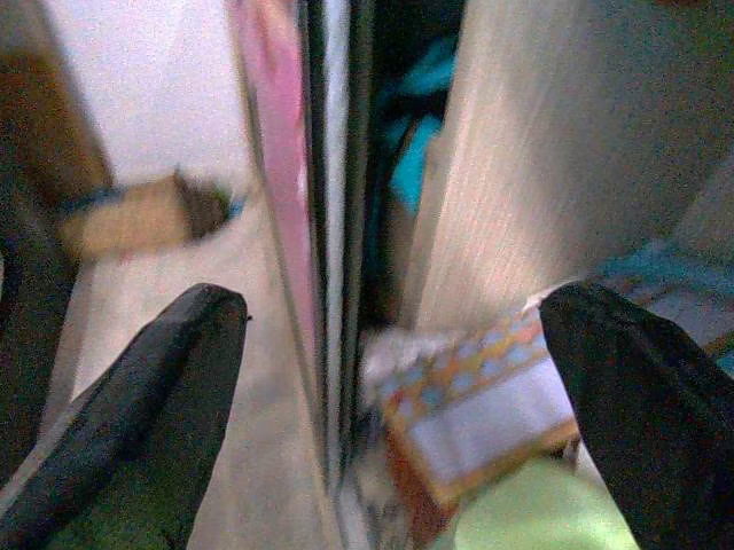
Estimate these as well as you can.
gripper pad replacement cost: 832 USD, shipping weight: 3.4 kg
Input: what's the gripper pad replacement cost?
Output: The gripper pad replacement costs 832 USD.
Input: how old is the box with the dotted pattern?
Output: Can't tell from a photo.
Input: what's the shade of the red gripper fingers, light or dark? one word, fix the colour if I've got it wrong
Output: Black
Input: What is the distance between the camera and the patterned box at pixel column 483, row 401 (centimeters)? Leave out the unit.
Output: 49.1
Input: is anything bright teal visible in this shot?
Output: Yes, there's some bright teal material in the dark gap near the top.
